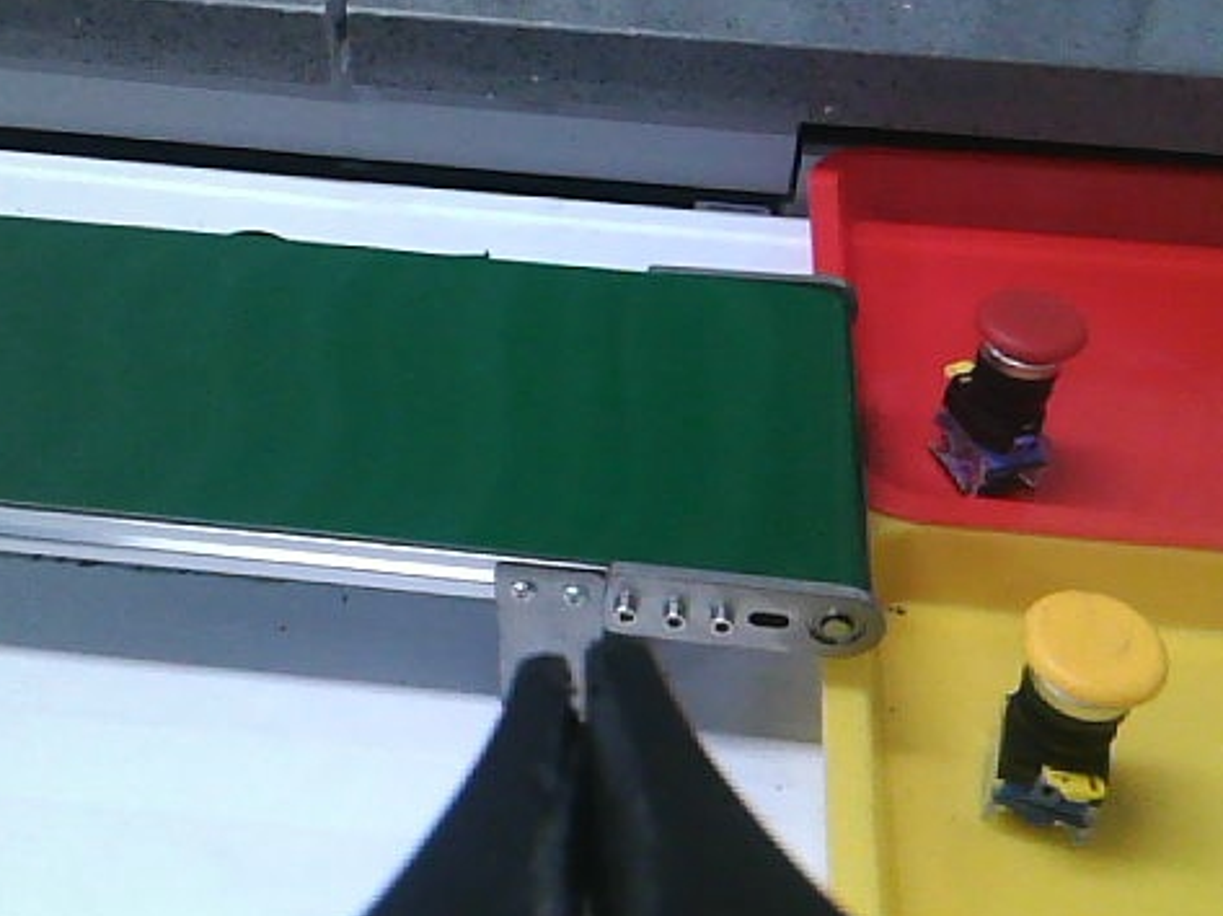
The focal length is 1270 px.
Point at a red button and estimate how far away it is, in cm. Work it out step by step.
Position in the image: (1030, 327)
Edges: (978, 327), (1087, 327)
Span in pixels = 1087 − 978 = 109 px
Actual span ≈ 3.6 cm
Distance from the camera = focal length × actual span ÷ span in pixels = 1270 × 3.6 ÷ 109 = 41.9 cm
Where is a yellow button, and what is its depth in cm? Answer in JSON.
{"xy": [1092, 645], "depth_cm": 34.5}
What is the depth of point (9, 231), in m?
0.50
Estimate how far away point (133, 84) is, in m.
0.65
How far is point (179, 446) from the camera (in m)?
0.41
